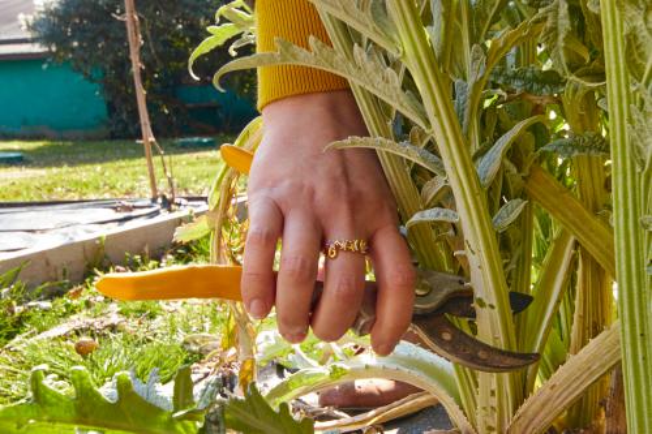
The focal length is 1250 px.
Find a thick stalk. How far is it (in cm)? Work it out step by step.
Pixel: (588, 266)
Edge pixels: (580, 86), (588, 425)
Apparent size = √((588 − 580)² + (425 − 86)²) = 339 px
Actual size ≈ 18.6 cm
Depth = focal length × actual size / apparent size = 1250 × 18.6 / 339 = 68.6 cm
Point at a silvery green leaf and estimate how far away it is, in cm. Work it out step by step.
Pixel: (343, 68)
Edge pixels: (228, 63), (421, 104)
Apparent size = √((421 − 228)² + (104 − 63)²) = 197 px
Actual size ≈ 9.1 cm
Depth = focal length × actual size / apparent size = 1250 × 9.1 / 197 = 57.7 cm
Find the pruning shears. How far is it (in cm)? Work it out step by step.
Pixel: (425, 301)
Edge pixels: (101, 278), (535, 356)
Apparent size = √((535 − 101)² + (356 − 278)²) = 441 px
Actual size ≈ 21.8 cm
Depth = focal length × actual size / apparent size = 1250 × 21.8 / 441 = 61.8 cm
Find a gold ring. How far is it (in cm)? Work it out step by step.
Pixel: (344, 246)
Edge pixels: (324, 249), (368, 245)
Apparent size = √((368 − 324)² + (249 − 245)²) = 44 px
Actual size ≈ 2.1 cm
Depth = focal length × actual size / apparent size = 1250 × 2.1 / 44 = 59.7 cm
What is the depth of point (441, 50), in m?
0.595
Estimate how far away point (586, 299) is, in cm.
68.7
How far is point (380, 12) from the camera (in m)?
0.575
